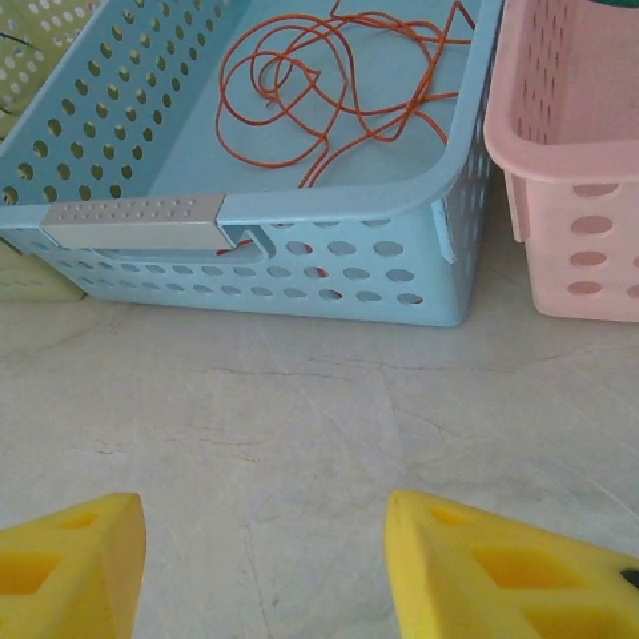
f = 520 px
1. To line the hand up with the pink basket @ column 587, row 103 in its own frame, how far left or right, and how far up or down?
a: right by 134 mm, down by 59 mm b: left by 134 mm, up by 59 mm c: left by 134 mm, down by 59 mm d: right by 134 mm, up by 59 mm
d
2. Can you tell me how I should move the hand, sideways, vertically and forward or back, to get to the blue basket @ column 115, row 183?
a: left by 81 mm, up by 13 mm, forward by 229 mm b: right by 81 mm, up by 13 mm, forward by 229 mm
a
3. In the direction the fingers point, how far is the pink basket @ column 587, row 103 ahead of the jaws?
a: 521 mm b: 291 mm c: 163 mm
c
